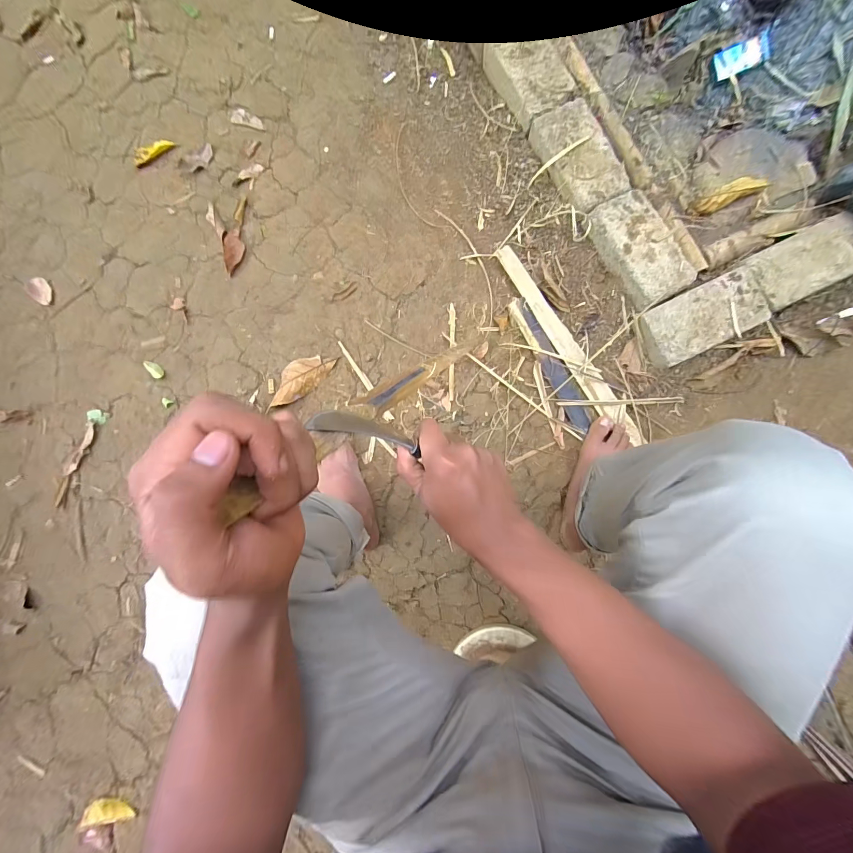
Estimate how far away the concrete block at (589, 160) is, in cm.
73.4
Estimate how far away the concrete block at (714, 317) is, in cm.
68.5
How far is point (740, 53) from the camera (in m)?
0.795
